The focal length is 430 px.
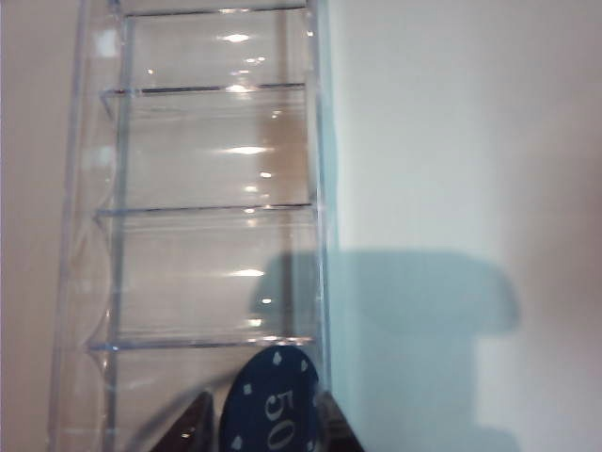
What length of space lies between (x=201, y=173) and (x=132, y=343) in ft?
0.20

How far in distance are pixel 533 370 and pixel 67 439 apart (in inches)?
5.83

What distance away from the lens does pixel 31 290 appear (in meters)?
0.14

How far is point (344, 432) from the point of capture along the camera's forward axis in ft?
0.27

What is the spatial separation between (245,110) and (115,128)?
4.7 centimetres

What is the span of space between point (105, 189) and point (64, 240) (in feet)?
0.07

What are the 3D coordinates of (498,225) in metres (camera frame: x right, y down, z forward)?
(0.063, 0.000, 0.142)

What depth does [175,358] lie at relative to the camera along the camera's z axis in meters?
0.14

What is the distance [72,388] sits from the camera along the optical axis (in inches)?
5.43

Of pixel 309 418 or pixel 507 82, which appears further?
pixel 507 82

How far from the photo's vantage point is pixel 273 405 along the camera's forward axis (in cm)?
10.6

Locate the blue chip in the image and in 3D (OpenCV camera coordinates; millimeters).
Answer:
(270,406), at (-9, 45, 106)

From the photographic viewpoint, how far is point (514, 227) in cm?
14.2

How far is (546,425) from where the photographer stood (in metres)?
0.13

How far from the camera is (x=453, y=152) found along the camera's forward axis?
14.7 centimetres

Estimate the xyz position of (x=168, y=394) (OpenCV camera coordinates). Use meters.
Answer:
(-0.044, 0.054, 0.136)

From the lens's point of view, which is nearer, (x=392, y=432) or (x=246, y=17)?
(x=392, y=432)
